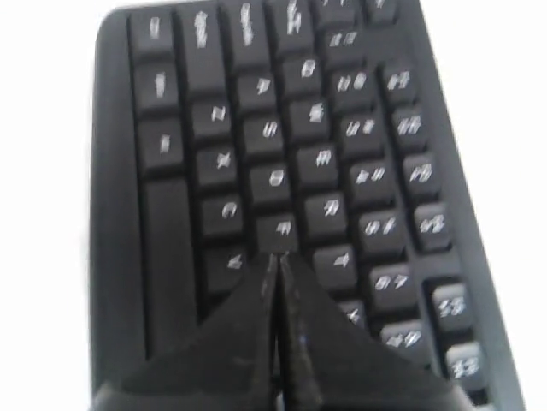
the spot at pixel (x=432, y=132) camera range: 16.3 centimeters
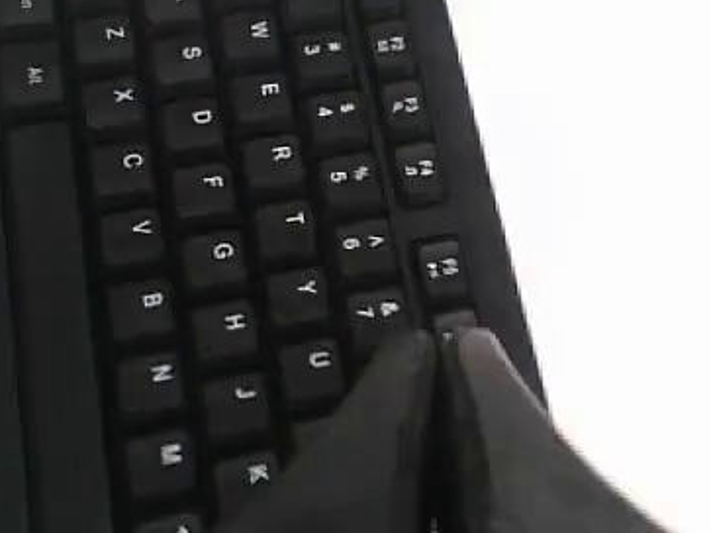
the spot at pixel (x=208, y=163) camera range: 25.1 centimeters
